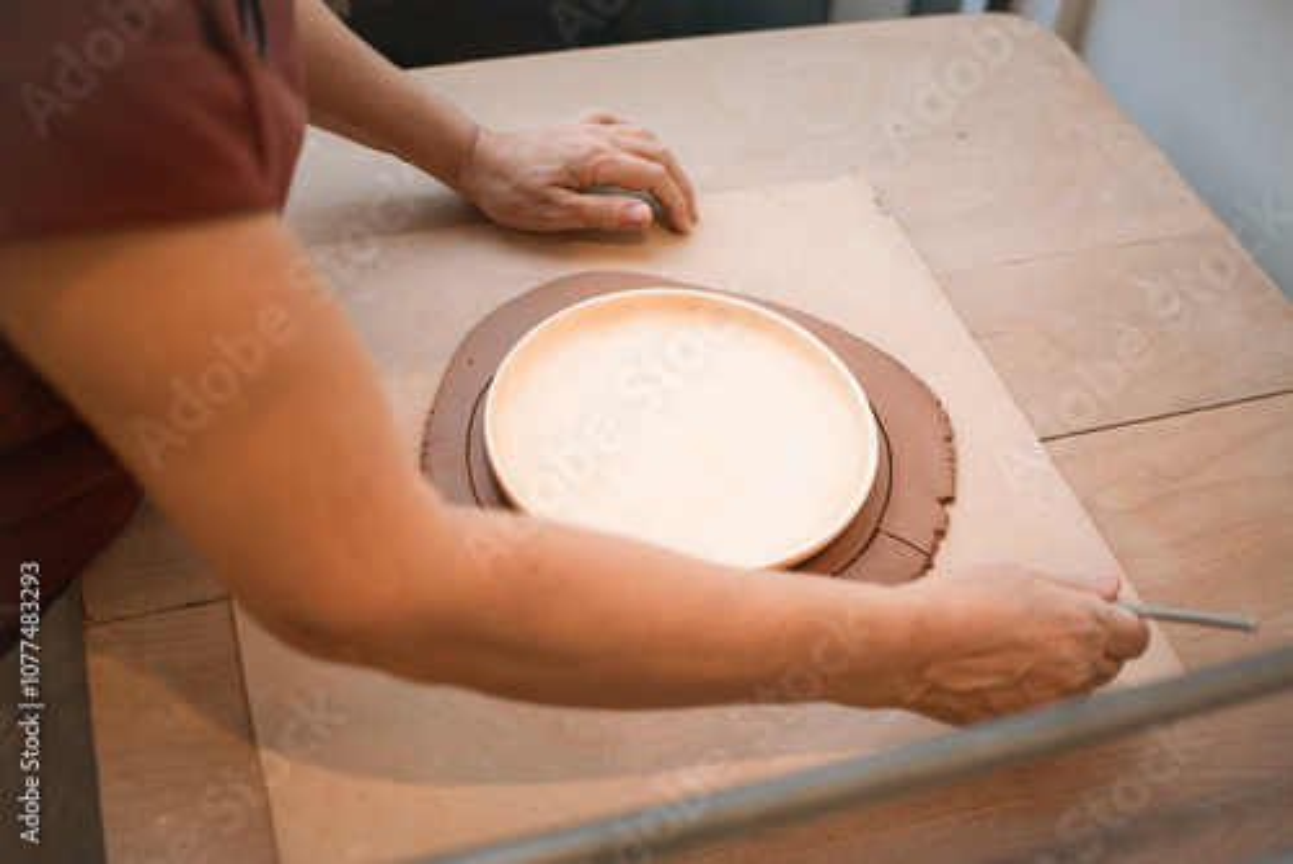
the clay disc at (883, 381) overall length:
31 cm.
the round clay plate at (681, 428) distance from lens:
102 cm.
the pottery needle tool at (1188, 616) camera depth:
91 cm.
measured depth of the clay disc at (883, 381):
107 cm.
